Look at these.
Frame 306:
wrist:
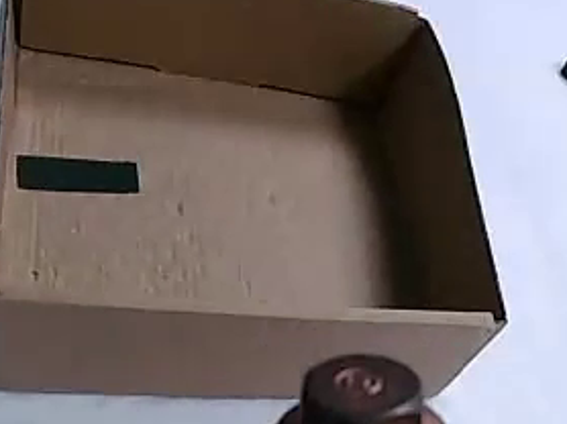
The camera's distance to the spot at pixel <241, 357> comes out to 33.8 cm.
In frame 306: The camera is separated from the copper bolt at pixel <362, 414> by 11.0 cm.
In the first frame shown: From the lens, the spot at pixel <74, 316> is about 31.5 cm away.
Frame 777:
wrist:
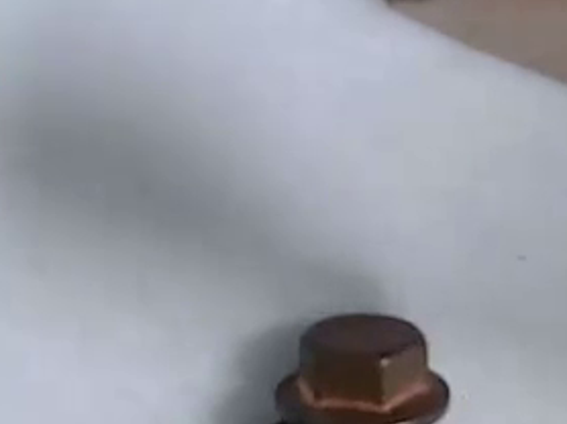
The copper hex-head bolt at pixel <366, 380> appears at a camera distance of 10.4 cm.
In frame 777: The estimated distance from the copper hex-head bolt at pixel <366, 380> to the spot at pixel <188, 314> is 2.8 cm.
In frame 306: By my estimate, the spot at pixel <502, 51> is 58.8 cm from the camera.
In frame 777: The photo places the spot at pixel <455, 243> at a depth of 12.0 cm.
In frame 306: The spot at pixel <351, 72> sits 49.2 cm from the camera.
